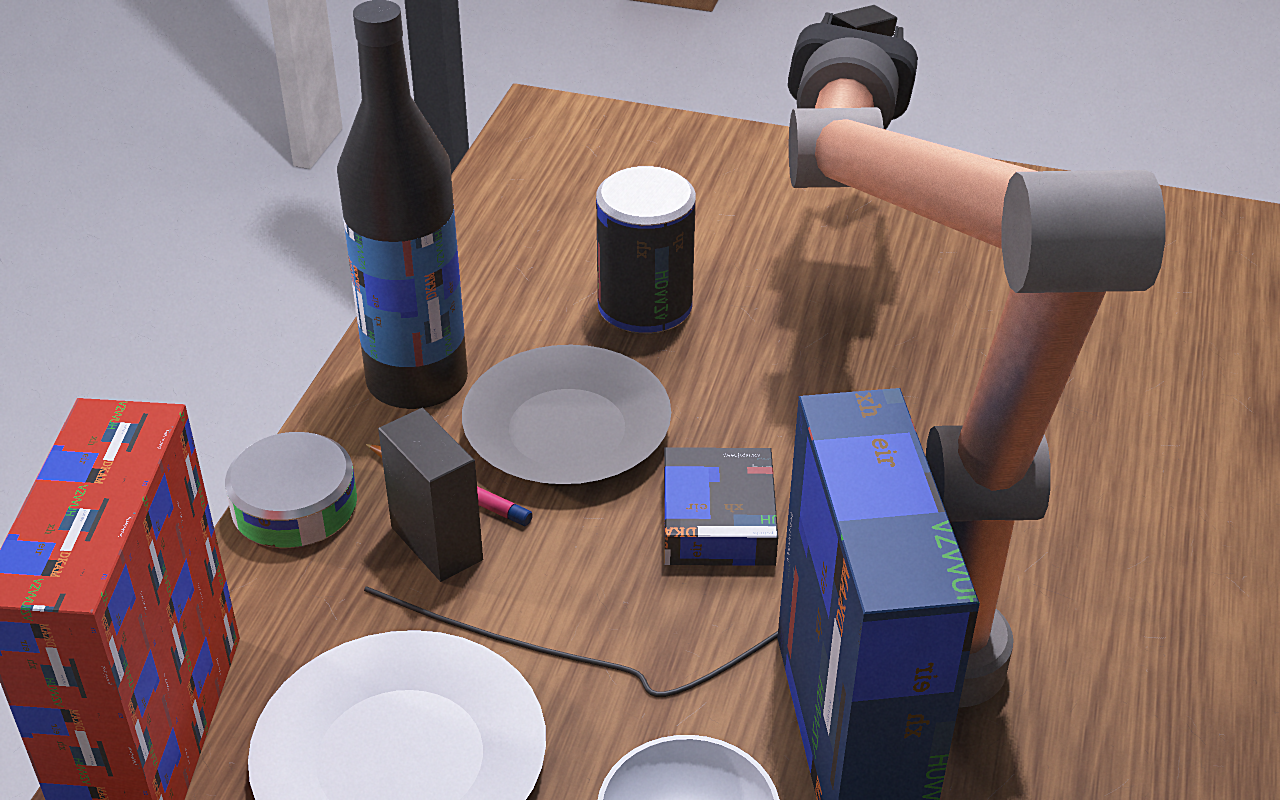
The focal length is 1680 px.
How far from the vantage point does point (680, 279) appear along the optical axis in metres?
1.268

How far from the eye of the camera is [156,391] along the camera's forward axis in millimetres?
2622

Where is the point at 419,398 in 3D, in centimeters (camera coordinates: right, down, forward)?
(-16.0, -0.1, 122.2)

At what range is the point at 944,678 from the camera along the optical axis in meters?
0.851

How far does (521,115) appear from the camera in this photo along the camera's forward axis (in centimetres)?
153.1

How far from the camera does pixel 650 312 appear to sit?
4.183 feet

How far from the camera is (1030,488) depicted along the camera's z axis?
913mm

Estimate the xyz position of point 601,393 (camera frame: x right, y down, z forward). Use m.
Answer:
(-0.028, -0.005, 1.234)

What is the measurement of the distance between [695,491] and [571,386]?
6.37 inches

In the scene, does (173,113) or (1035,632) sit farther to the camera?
(173,113)

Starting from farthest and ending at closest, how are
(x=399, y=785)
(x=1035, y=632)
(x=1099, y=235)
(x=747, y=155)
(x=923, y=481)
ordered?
(x=747, y=155)
(x=1035, y=632)
(x=399, y=785)
(x=923, y=481)
(x=1099, y=235)

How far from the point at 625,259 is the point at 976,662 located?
413 millimetres

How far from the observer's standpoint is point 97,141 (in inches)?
124.35

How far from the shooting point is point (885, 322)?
4.285ft

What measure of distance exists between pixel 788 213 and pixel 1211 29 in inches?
95.08

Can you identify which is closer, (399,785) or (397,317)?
(399,785)

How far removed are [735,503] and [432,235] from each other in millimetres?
273
